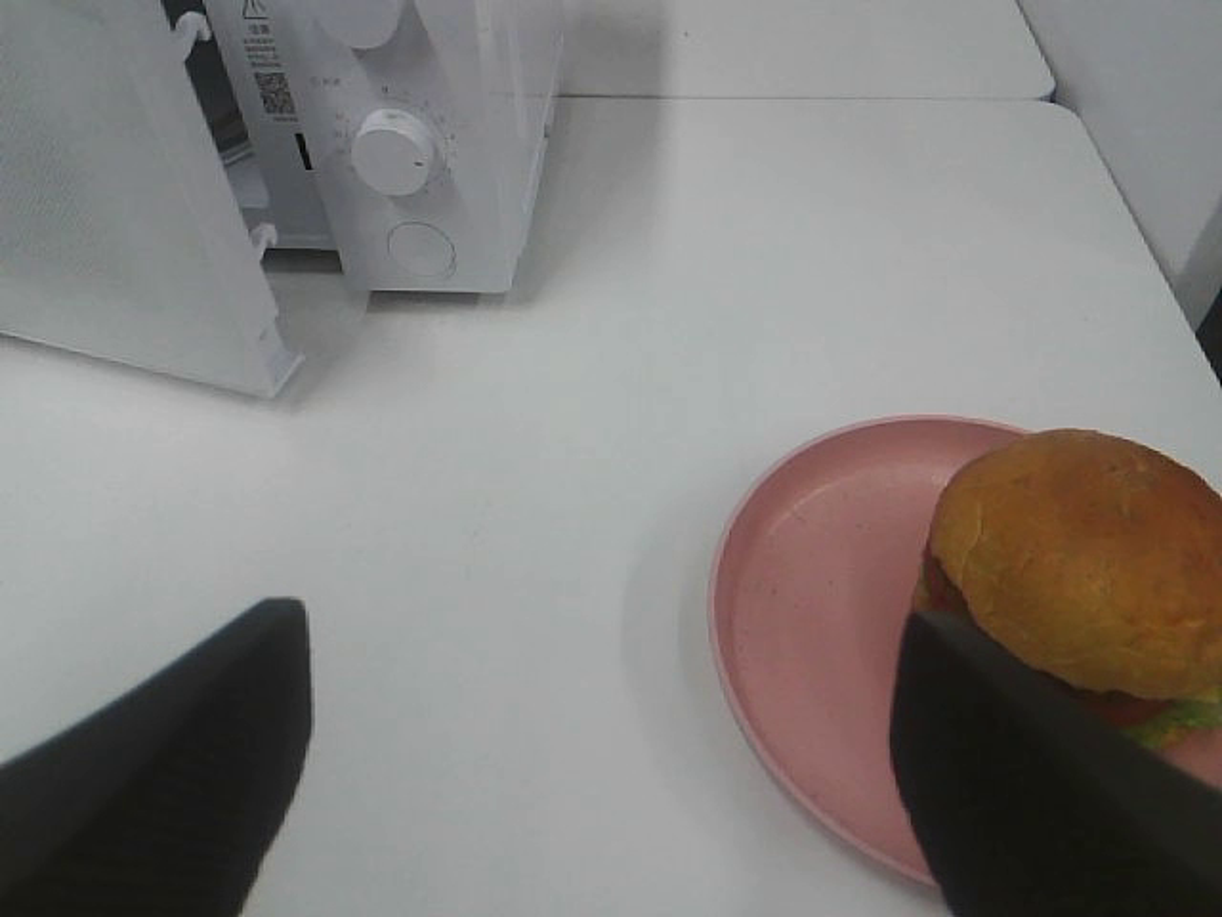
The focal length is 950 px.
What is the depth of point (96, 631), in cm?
40.0
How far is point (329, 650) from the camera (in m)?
0.391
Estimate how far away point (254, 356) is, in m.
0.458
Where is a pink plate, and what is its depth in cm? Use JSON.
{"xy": [820, 572], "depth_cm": 40.0}
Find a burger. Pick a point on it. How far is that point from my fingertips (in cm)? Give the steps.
Where the fingertips would meet: at (613, 672), depth ≈ 12.0 cm
Burger: at (1081, 556), depth ≈ 28.1 cm
Ahead = object depth - fingertip depth = 28.1 - 12.0 = 16.1 cm
Right of the fingertips ≈ 13.7 cm
Down from the fingertips ≈ 0.7 cm
Straight-line distance = √(ahead² + right² + down²) = √(16.1² + 13.7² + 0.7²) = 21.2 cm
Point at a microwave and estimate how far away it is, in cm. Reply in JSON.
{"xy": [413, 136], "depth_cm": 44.4}
